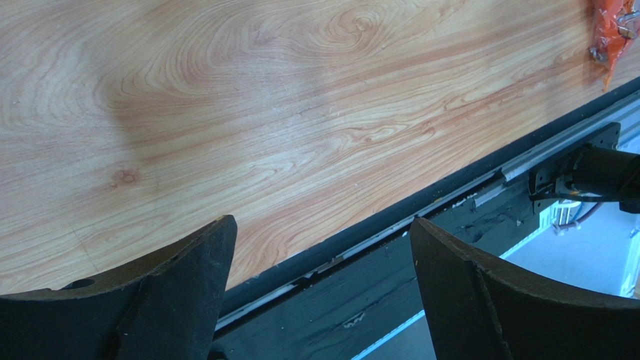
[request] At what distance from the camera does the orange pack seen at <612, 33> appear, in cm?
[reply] About 37.6 cm.
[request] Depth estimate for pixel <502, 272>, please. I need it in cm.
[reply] About 8.4 cm.
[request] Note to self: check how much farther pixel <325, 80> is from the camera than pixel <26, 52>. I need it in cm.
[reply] About 8.2 cm.
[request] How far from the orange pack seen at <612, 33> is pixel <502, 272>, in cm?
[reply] About 45.7 cm.
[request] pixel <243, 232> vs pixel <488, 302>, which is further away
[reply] Pixel <243, 232>.
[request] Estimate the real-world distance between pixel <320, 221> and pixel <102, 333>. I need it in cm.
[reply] About 23.0 cm.
